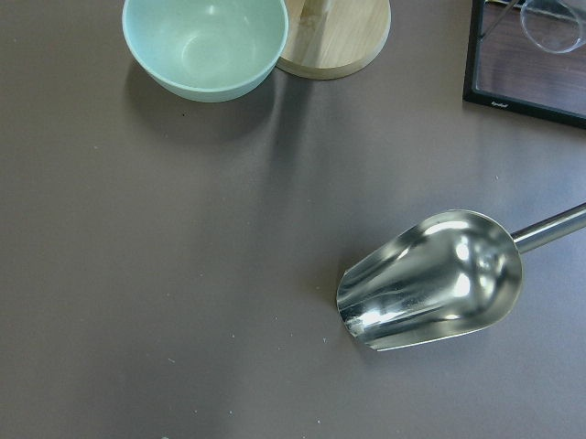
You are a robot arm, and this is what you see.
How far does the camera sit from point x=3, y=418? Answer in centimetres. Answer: 31.5 centimetres
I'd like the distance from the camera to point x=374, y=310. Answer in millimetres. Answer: 350 millimetres
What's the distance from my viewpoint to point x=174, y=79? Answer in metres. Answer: 0.376 metres
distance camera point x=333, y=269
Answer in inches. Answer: 14.5 inches
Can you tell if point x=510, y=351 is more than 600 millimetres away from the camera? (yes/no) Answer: no
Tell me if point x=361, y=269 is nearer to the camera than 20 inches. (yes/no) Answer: yes
